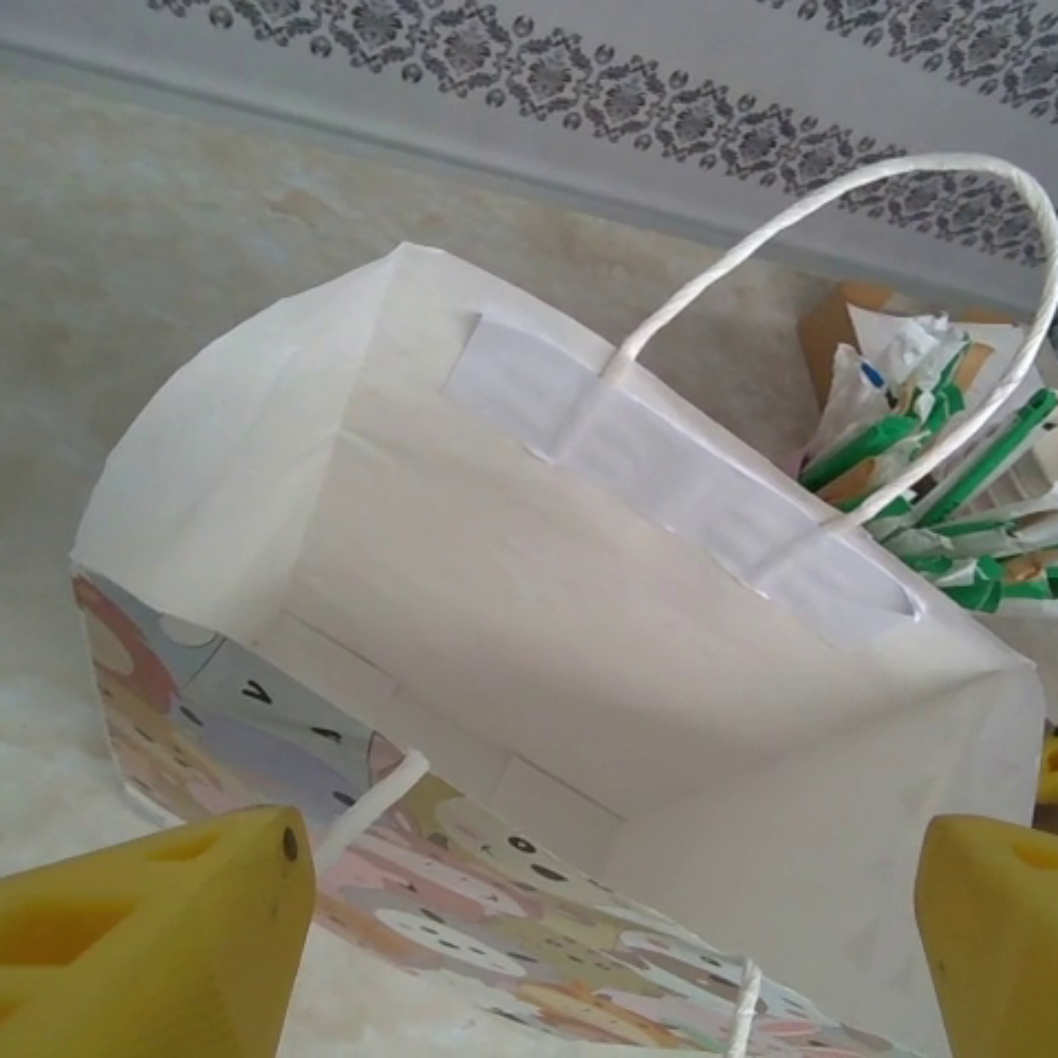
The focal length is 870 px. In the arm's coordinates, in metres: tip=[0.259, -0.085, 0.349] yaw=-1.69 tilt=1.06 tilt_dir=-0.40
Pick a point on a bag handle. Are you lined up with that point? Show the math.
Bag handle: pixel (920, 164)
Going straight down, the gripper lands at: (247, 995)
Offset right in the picture ~ 0.087 m
Offset up in the picture ~ 0.176 m
Picture right, in the arm's axes = (cos(yaw), sin(yaw)) = (cos(-1.69), sin(-1.69)) = (-0.119, -0.993)
Picture up, in the arm's axes = (-sin(yaw), cos(yaw)) = (0.993, -0.119)
Move = offset right * picture right + offset up * picture up = 0.087 * (-0.119, -0.993) + 0.176 * (0.993, -0.119) = (0.164, -0.107) m
Target = tip + move = (0.259, -0.085) + (0.164, -0.107) = (0.423, -0.192) m
Length of the move = sqrt(0.164**2 + (-0.107)**2) = 0.196 m
Lined up (within 0.02 m)? 0.196 >= 0.02, so no
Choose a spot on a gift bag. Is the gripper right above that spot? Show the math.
Gift bag: pixel (411, 527)
Going straight down, the gripper lands at: (247, 995)
Offset right in the picture ~ 0.010 m
Offset up in the picture ~ 0.149 m
Picture right, in the arm's axes = (cos(yaw), sin(yaw)) = (cos(-1.69), sin(-1.69)) = (-0.119, -0.993)
Picture up, in the arm's axes = (-sin(yaw), cos(yaw)) = (0.993, -0.119)
Move = offset right * picture right + offset up * picture up = 0.010 * (-0.119, -0.993) + 0.149 * (0.993, -0.119) = (0.147, -0.028) m
Target = tip + move = (0.259, -0.085) + (0.147, -0.028) = (0.406, -0.113) m
Length of the move = sqrt(0.147**2 + (-0.028)**2) = 0.150 m
Lined up (within 0.02 m)? 0.150 >= 0.02, so no
